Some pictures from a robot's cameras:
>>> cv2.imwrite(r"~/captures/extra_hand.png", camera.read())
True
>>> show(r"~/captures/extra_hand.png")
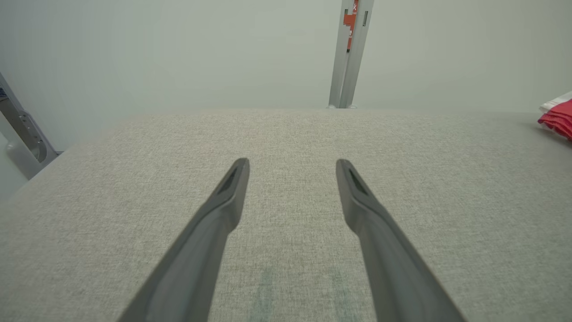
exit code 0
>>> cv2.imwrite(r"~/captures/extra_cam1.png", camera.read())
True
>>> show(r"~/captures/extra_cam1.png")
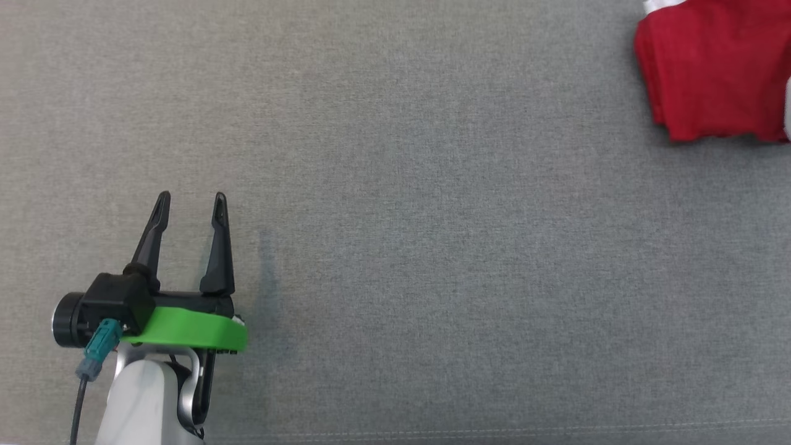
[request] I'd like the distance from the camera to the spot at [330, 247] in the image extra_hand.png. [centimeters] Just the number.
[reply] 16.5
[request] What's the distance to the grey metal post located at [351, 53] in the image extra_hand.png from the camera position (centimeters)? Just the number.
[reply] 60.1
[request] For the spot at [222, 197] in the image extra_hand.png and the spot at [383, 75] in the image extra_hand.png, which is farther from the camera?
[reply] spot at [383, 75] in the image extra_hand.png
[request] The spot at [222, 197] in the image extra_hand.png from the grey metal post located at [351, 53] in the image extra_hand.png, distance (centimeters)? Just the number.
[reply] 63.4
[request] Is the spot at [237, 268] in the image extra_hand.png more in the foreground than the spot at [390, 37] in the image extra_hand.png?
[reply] yes
